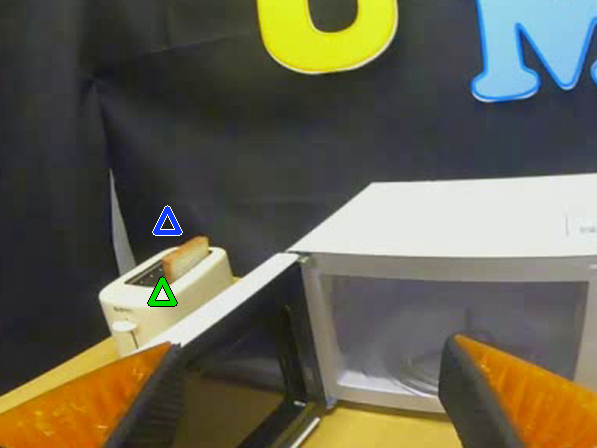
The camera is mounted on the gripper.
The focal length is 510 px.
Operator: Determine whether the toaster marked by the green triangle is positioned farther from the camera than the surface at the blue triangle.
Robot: nope
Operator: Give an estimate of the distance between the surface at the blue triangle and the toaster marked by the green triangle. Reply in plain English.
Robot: I'd say 564 mm.
